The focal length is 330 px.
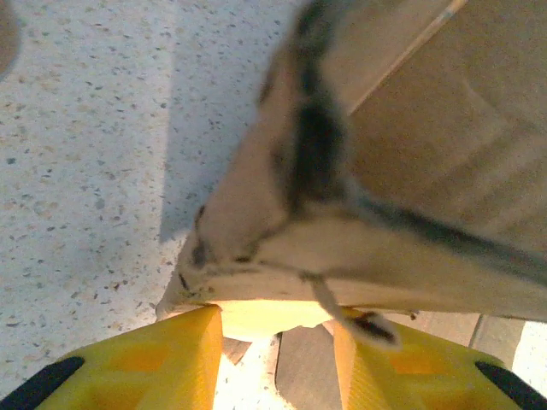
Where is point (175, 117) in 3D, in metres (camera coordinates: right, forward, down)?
(-0.054, 0.182, -0.048)

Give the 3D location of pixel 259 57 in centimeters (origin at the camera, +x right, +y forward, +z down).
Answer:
(-0.9, 21.9, -9.7)

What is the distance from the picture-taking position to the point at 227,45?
20.8cm

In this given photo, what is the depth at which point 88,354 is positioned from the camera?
65 mm

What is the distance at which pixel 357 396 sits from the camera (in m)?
0.070

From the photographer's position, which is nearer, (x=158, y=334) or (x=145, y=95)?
(x=158, y=334)

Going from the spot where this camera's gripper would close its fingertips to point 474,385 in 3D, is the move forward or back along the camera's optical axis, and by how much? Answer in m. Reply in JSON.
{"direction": "back", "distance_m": 0.037}

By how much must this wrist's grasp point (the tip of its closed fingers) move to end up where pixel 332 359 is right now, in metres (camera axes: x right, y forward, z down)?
(0.035, 0.109, 0.060)

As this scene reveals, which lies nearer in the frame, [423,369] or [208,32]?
[423,369]

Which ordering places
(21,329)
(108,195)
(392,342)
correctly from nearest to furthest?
(392,342)
(21,329)
(108,195)

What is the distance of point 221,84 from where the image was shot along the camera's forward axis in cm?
20.1

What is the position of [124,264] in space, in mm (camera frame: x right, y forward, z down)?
(-70, 156, 28)

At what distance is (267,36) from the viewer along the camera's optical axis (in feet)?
0.740

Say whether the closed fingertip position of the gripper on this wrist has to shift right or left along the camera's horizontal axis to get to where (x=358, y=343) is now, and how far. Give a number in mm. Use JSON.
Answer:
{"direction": "right", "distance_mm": 17}

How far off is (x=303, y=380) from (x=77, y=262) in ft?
0.448

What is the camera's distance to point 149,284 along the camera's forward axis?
0.160 m

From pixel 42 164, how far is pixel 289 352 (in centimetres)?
15.8

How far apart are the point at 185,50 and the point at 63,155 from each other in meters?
0.090

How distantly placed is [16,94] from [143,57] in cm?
6.3

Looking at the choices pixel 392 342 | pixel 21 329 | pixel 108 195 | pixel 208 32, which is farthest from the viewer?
pixel 208 32

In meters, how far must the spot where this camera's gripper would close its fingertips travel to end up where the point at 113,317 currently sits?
0.095

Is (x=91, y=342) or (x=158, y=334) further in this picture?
(x=91, y=342)

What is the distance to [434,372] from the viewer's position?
0.066 m

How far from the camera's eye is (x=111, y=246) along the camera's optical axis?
0.155 m

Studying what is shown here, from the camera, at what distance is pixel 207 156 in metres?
0.188

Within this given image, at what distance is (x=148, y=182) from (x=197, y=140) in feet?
0.120

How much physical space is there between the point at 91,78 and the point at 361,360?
17.4 cm
